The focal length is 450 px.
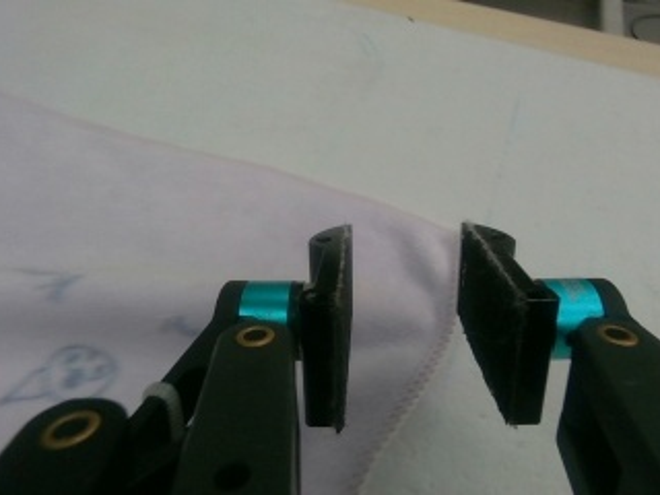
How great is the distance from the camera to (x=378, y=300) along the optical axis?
145 millimetres

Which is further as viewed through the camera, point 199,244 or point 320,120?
point 320,120

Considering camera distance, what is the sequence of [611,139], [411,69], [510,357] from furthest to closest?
1. [411,69]
2. [611,139]
3. [510,357]

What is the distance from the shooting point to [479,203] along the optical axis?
175mm

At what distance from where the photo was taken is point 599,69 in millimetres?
229

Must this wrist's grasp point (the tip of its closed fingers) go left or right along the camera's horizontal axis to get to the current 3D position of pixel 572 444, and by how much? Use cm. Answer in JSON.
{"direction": "right", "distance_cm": 2.2}

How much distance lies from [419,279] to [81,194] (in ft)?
0.444

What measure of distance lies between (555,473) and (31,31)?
31.4 centimetres

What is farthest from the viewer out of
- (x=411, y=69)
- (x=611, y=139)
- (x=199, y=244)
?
(x=411, y=69)

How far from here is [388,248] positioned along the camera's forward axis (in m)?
0.162

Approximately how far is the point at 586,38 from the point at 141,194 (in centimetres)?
26.6

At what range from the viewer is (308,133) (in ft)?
0.658

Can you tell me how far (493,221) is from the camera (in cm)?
17.0

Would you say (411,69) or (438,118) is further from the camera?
(411,69)

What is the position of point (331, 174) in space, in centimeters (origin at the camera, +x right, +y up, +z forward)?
(0.1, 3.0, 18.6)

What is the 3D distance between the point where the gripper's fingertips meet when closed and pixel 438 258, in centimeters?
5.0

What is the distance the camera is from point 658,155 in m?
0.190

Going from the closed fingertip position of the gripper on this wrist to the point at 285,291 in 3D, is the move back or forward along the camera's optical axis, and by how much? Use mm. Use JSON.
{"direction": "back", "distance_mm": 31}

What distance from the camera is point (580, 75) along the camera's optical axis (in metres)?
0.224

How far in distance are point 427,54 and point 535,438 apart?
193mm

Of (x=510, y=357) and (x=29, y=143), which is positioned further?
(x=29, y=143)

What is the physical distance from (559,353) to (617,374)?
0.014 m

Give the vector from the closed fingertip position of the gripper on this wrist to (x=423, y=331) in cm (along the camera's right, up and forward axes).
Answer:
(1.4, -2.0, 3.1)

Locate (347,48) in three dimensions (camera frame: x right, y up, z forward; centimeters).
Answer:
(1.0, 10.7, 23.9)

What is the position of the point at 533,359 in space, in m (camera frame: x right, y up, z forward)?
(0.034, -0.019, 0.073)

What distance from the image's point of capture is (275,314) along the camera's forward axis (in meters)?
0.077

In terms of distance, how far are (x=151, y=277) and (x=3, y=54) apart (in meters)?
0.170
